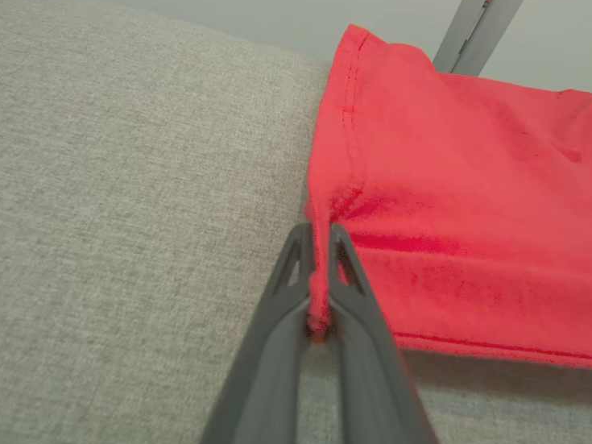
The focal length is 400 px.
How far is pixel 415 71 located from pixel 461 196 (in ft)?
0.37

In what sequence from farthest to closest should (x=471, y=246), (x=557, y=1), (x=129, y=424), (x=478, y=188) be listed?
(x=557, y=1) → (x=478, y=188) → (x=471, y=246) → (x=129, y=424)

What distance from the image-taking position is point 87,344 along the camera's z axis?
0.11 meters

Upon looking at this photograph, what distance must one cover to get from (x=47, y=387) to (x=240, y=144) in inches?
4.64

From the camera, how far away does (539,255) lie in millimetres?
155

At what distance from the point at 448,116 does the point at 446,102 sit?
17mm

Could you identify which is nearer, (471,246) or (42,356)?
(42,356)

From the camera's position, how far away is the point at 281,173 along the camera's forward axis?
172 millimetres

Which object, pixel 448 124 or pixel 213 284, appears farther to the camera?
pixel 448 124

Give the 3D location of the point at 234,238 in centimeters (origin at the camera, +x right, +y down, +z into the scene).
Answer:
(-2.1, 0.6, 14.2)

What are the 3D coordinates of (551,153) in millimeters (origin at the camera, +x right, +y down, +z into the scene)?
(150, -41, 222)

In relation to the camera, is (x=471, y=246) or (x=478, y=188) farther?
(x=478, y=188)

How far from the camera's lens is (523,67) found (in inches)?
21.68

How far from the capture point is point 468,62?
1.819 ft

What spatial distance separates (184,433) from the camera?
0.10 metres

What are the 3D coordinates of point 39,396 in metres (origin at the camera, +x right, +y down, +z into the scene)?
(-0.063, 0.043, 0.098)

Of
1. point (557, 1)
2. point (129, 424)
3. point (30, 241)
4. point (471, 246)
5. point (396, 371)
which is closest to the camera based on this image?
point (396, 371)

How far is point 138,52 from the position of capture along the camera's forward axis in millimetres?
219

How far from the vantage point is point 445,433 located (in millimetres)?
113

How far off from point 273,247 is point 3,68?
6.26 inches

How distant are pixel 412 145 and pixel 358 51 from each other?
94 millimetres

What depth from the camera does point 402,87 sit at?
0.749ft

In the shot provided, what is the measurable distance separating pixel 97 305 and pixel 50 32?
18.3 centimetres
